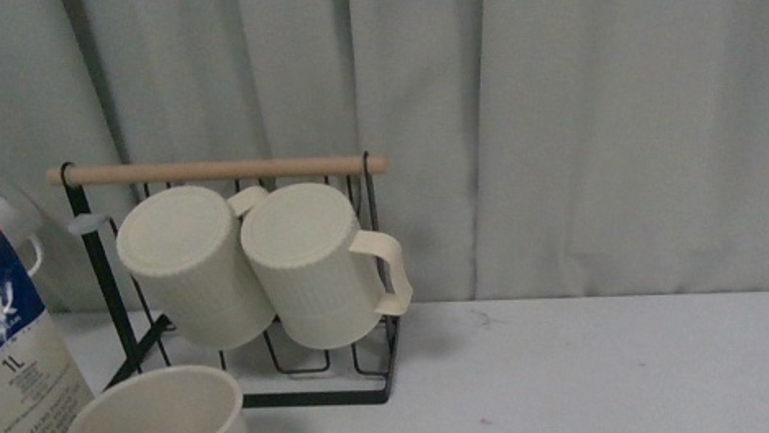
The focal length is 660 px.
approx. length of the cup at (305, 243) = 0.117 m
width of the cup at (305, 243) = 0.080 m
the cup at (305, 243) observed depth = 0.416 m
